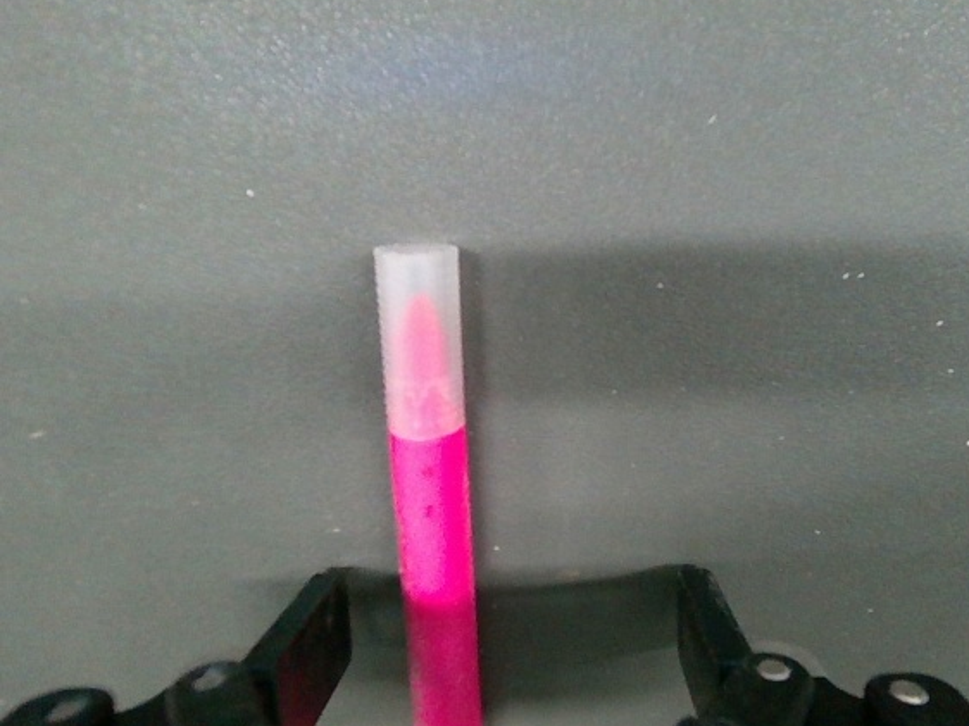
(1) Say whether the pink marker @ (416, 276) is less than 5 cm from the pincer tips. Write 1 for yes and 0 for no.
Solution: 0
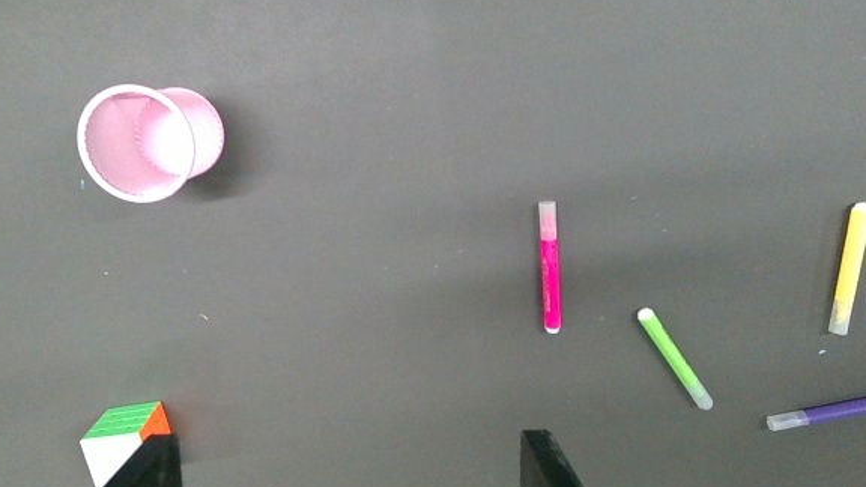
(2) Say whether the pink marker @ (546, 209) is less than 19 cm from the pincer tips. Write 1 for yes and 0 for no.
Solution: 0
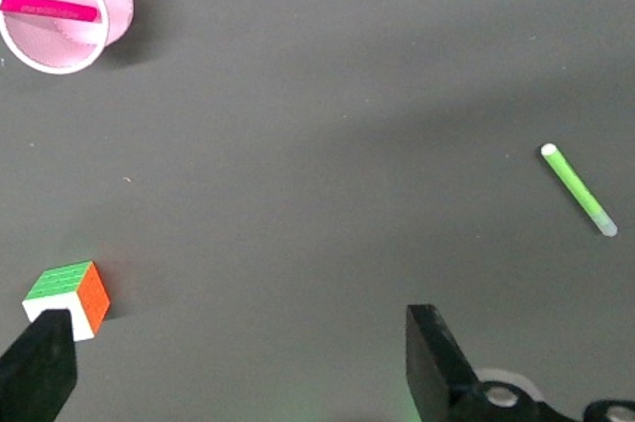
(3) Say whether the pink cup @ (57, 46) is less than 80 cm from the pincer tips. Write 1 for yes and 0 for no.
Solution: 1
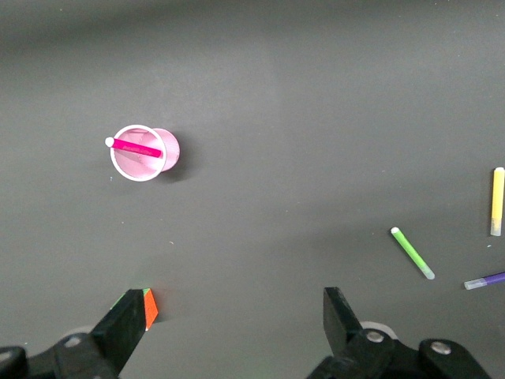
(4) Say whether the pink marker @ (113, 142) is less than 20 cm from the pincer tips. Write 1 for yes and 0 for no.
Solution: 0
